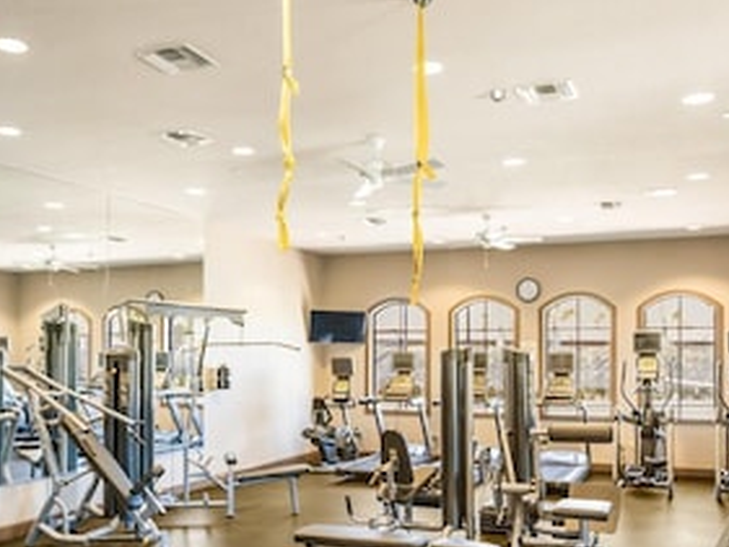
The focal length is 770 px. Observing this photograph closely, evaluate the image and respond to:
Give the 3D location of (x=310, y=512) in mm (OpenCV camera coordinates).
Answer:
(-527, 2327, 7198)

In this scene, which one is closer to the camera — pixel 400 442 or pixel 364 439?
pixel 400 442

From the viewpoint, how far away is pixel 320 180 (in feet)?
22.5

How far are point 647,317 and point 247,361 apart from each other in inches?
207

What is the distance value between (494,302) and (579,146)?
16.9ft

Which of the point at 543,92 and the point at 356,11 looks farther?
the point at 543,92

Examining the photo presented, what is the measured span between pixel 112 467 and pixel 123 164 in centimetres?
244

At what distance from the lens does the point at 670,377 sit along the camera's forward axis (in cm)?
988

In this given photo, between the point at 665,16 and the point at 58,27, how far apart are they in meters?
2.83

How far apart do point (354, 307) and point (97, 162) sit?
18.9 feet

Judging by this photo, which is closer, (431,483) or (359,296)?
(431,483)

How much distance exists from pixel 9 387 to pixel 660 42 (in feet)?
19.4

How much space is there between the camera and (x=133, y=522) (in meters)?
5.76

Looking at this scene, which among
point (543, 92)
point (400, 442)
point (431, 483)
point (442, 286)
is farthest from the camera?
point (442, 286)

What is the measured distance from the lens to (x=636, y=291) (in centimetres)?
1014

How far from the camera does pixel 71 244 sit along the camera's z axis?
288 inches

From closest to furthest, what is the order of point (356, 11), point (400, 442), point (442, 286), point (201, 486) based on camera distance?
point (356, 11) < point (400, 442) < point (201, 486) < point (442, 286)

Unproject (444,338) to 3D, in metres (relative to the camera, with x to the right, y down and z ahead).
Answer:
(1.15, 0.97, 10.95)

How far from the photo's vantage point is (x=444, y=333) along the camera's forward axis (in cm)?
1098

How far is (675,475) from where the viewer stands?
9426 millimetres

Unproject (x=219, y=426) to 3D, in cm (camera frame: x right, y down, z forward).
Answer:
(-168, 180, 873)

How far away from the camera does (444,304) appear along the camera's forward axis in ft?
36.1

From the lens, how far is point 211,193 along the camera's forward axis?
7450 mm
